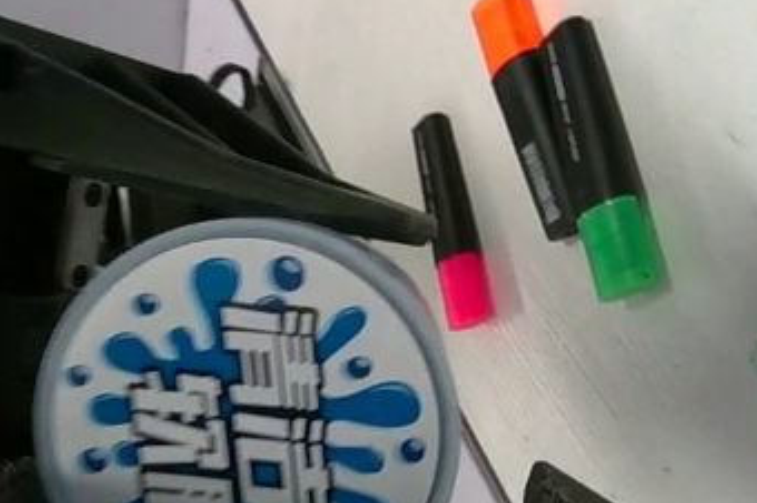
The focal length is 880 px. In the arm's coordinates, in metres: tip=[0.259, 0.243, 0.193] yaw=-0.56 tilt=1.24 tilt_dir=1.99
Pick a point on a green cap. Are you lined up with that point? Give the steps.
Green cap: pixel (617, 234)
Where the gripper would land if lowered vertically: (282, 477)
Gap right in the image ≈ -0.116 m (as if seen from straight overhead; perspective puts the point's pixel right of the landing spot)
Gap up in the image ≈ 0.014 m
Image right, in the arm's axes = (cos(yaw), sin(yaw)) = (cos(-0.56), sin(-0.56)) = (0.847, -0.531)
Image up, in the arm's axes = (-sin(yaw), cos(yaw)) = (0.531, 0.847)
Move = gap right * image right + gap up * image up = -0.116 * (0.847, -0.531) + 0.014 * (0.531, 0.847) = (-0.091, 0.073) m
Target = tip + move = (0.259, 0.243) + (-0.091, 0.073) = (0.168, 0.316) m
Distance to move = sqrt((-0.091)^2 + 0.073^2) = 0.117 m
Lined up (within 0.02 m)? 0.117 >= 0.02, so no
